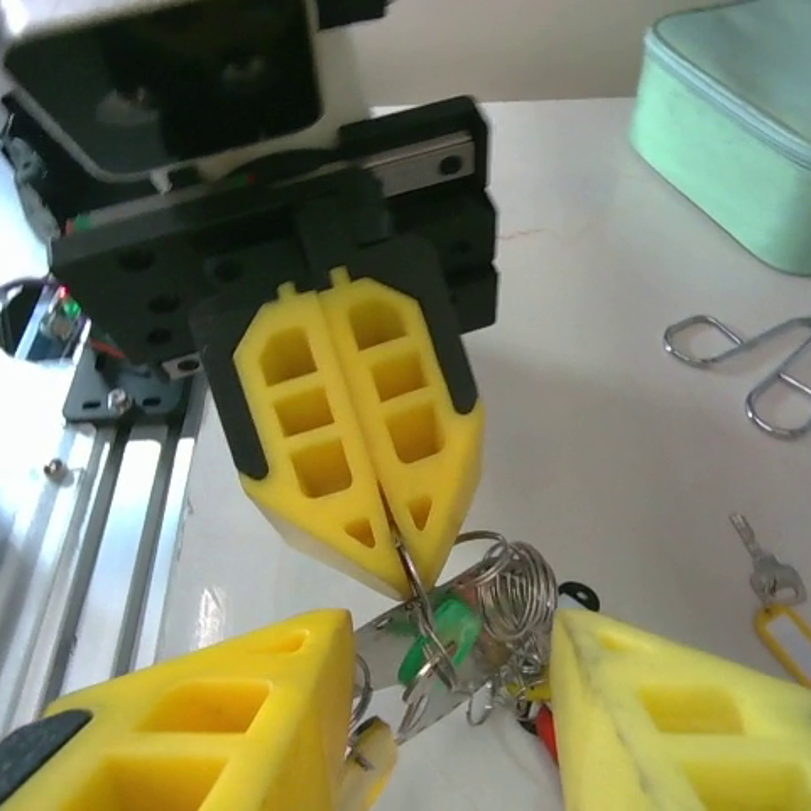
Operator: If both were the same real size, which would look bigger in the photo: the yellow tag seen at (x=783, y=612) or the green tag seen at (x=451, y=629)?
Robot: the green tag
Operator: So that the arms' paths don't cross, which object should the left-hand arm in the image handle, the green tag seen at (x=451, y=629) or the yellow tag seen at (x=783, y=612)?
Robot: the green tag
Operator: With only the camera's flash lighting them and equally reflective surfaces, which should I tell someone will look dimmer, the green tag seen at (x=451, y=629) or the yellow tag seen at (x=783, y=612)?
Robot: the yellow tag
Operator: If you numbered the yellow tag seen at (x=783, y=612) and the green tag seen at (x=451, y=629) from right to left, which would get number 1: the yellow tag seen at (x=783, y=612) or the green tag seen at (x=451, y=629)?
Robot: the yellow tag
